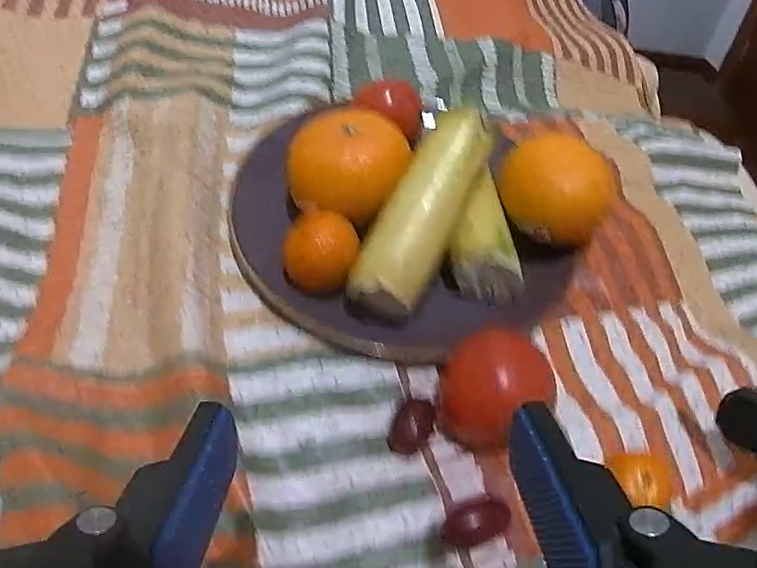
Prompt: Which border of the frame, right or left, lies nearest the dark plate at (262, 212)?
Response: left

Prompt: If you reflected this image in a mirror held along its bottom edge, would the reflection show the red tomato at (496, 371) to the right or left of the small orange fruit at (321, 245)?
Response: right

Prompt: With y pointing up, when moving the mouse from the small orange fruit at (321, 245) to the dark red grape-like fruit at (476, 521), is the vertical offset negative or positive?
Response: negative

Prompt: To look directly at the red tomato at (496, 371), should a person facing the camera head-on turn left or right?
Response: left

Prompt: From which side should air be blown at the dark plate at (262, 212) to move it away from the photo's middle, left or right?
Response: right

